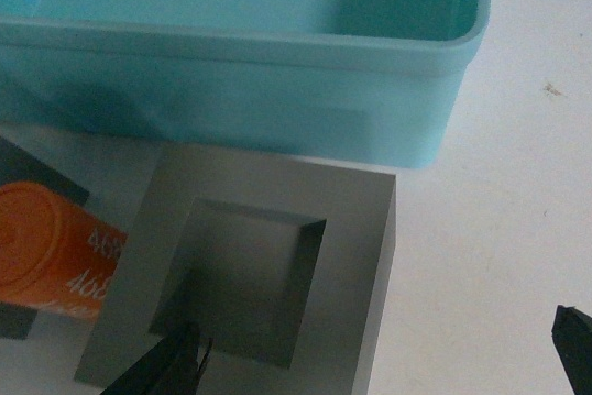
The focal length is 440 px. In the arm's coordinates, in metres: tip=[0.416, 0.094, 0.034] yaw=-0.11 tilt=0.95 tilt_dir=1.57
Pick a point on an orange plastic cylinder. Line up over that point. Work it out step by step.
Orange plastic cylinder: pixel (44, 254)
Where the gripper would land: (365, 347)
Gap right in the image ≈ -0.117 m
Gap up in the image ≈ 0.034 m
Image right, in the arm's axes = (cos(yaw), sin(yaw)) = (cos(-0.11), sin(-0.11)) = (0.994, -0.110)
Image up, in the arm's axes = (-sin(yaw), cos(yaw)) = (0.110, 0.994)
Move = gap right × image right + gap up × image up = -0.117 × (0.994, -0.110) + 0.034 × (0.110, 0.994) = (-0.113, 0.047) m
New position = tip + move = (0.416, 0.094) + (-0.113, 0.047) = (0.303, 0.141) m
Distance to move = √((-0.113)² + 0.047²) = 0.122 m
Lined up to begin with (within 0.02 m)? 0.122 ≥ 0.02, so no
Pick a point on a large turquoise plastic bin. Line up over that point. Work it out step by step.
Large turquoise plastic bin: pixel (320, 56)
Where the gripper would land: (365, 347)
Gap right in the image ≈ -0.012 m
Gap up in the image ≈ 0.097 m
Image right, in the arm's axes = (cos(yaw), sin(yaw)) = (cos(-0.11), sin(-0.11)) = (0.994, -0.110)
Image up, in the arm's axes = (-sin(yaw), cos(yaw)) = (0.110, 0.994)
Move = gap right × image right + gap up × image up = -0.012 × (0.994, -0.110) + 0.097 × (0.110, 0.994) = (-0.001, 0.098) m
New position = tip + move = (0.416, 0.094) + (-0.001, 0.098) = (0.415, 0.192) m
Distance to move = √((-0.001)² + 0.098²) = 0.098 m
Lined up to begin with (within 0.02 m)? 0.098 ≥ 0.02, so no
